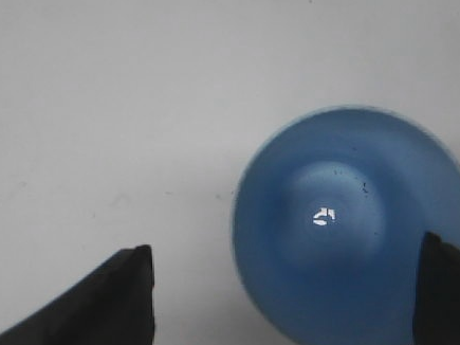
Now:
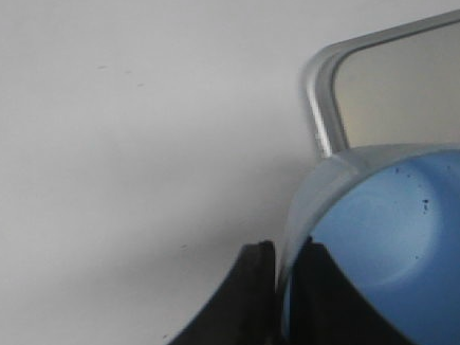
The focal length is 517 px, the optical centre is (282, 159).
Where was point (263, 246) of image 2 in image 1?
on the gripper
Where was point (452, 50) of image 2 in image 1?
out of view
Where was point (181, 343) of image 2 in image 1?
on the gripper
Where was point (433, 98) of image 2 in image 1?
out of view
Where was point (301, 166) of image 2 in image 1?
out of view
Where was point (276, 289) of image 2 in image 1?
on the gripper
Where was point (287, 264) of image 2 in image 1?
on the gripper
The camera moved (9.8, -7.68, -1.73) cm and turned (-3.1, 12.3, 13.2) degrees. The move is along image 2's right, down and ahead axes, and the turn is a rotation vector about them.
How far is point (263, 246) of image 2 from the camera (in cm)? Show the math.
Match in image 1: it moves with the camera, so can't triangulate
Depth: about 12.1 cm
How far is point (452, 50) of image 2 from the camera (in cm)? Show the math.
Match in image 1: out of view, so can't triangulate
Depth: about 27.2 cm
